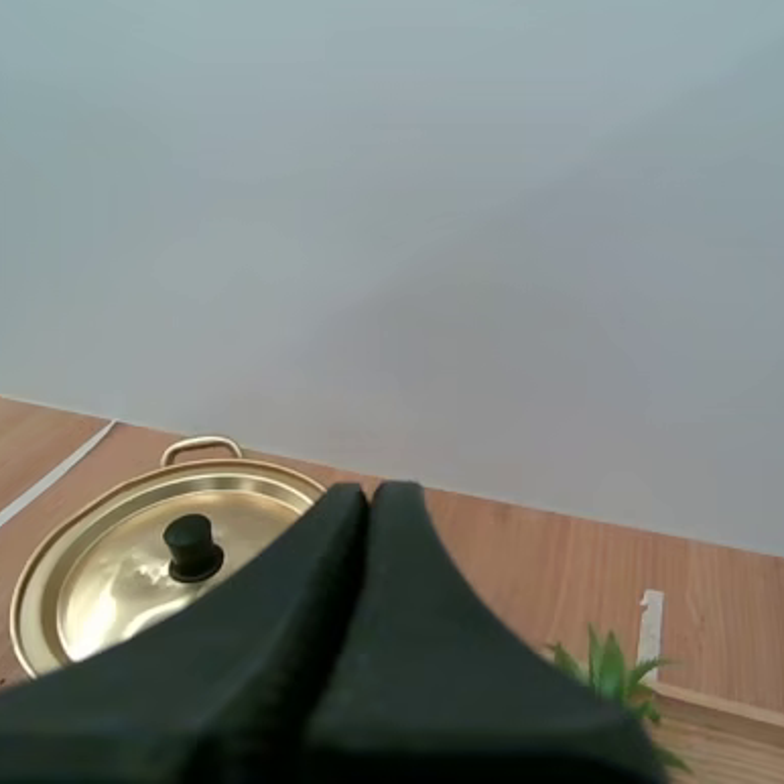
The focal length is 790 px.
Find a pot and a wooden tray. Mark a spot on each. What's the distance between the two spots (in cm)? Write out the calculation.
Pot: pixel (183, 525), depth ≈ 39.6 cm
Wooden tray: pixel (730, 742), depth ≈ 39.7 cm
Gap in the image plane ≈ 29.8 cm
Depth gap = 39.7 - 39.6 = 0.1 cm
Total distance = sqrt(gap in the image plane^2 + depth gap^2) = sqrt(29.8^2 + 0.1^2) = 29.8 cm
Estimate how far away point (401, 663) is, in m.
0.064
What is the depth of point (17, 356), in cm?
67.0
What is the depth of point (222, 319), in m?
0.589
